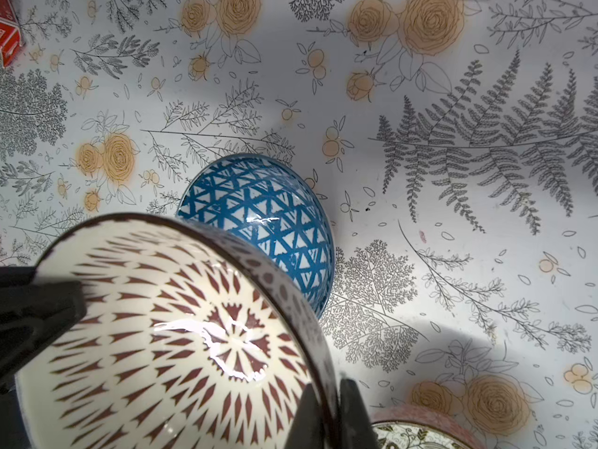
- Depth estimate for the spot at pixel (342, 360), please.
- 24.1 centimetres.
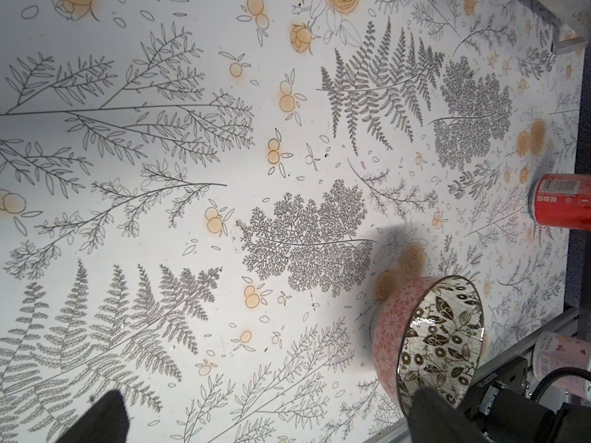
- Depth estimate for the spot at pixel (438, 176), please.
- 35.3 centimetres.
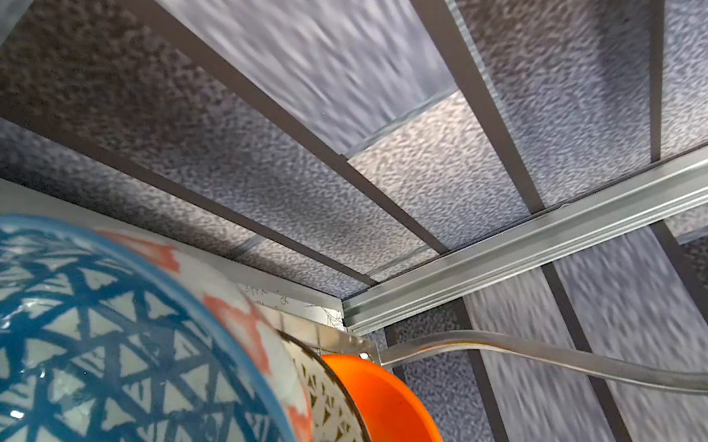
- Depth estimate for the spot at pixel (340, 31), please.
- 20.8 centimetres.
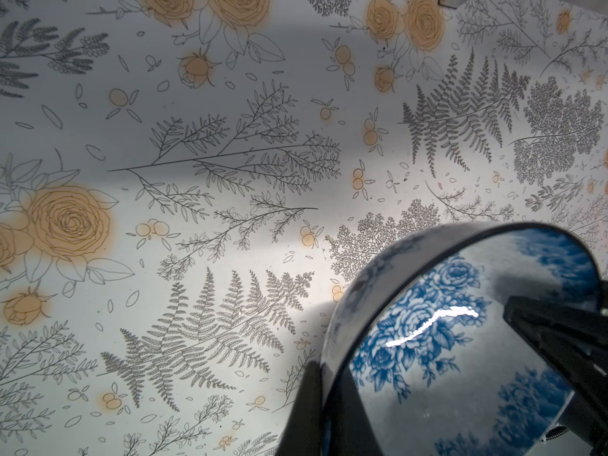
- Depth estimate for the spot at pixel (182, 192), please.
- 18.2 centimetres.
